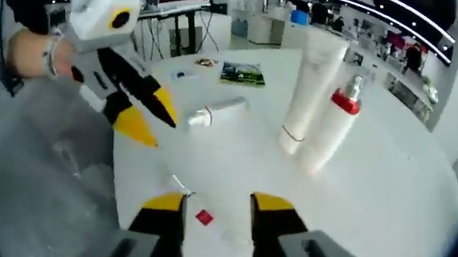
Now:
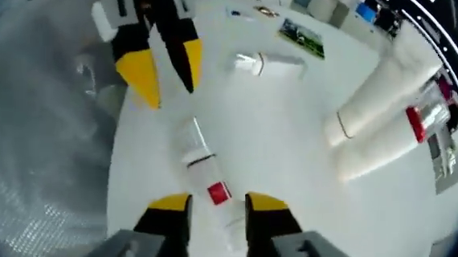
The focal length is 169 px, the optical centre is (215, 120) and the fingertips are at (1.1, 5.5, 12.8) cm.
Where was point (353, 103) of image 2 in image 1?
[290, 114]
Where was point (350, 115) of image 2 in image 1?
[292, 123]
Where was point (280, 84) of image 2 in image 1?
[231, 124]
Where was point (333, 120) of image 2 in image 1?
[282, 133]
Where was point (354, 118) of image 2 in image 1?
[296, 124]
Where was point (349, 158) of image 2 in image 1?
[308, 155]
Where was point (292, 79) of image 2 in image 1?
[240, 116]
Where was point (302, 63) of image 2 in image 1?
[244, 100]
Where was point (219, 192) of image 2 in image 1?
[205, 216]
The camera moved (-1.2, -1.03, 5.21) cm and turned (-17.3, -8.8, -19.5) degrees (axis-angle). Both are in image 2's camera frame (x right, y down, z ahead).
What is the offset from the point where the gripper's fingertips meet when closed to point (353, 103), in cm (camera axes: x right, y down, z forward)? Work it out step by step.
In image 1: (290, 114)
Lens distortion: too large to triangulate
Depth: about 14.6 cm
Right of the camera: about 16.0 cm
Down from the camera: about -2.0 cm
Offset = (right, down, depth) - fingertips = (16.0, -2.0, 14.6) - (1.1, 5.5, 12.8) = (14.9, -7.5, 1.8) cm
Would closing now pinch that exact spot? no
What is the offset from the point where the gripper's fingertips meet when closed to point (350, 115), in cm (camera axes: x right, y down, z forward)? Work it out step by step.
In image 1: (292, 123)
Lens distortion: too large to triangulate
Depth: about 15.1 cm
Right of the camera: about 15.9 cm
Down from the camera: about -0.6 cm
Offset = (right, down, depth) - fingertips = (15.9, -0.6, 15.1) - (1.1, 5.5, 12.8) = (14.8, -6.1, 2.3) cm
Would closing now pinch that exact spot? no
